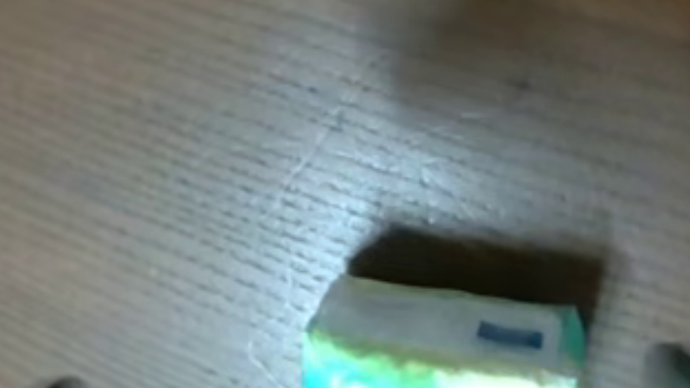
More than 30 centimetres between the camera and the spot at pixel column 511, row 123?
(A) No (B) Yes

(A) No

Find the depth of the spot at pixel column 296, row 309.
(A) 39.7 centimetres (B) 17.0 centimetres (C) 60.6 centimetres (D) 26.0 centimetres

(B) 17.0 centimetres

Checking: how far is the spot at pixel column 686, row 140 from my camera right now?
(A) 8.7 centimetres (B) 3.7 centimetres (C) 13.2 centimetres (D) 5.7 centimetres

(C) 13.2 centimetres

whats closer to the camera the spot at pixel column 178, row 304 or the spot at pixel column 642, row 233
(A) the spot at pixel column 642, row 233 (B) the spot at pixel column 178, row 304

(A) the spot at pixel column 642, row 233

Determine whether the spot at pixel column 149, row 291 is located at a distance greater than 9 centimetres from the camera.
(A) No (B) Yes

(B) Yes

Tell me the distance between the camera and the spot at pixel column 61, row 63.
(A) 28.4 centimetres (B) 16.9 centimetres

(B) 16.9 centimetres

